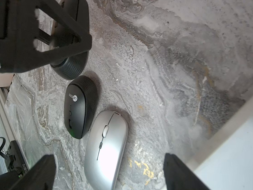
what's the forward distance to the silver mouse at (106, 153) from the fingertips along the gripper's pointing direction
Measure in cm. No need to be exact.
I'd say 7 cm.

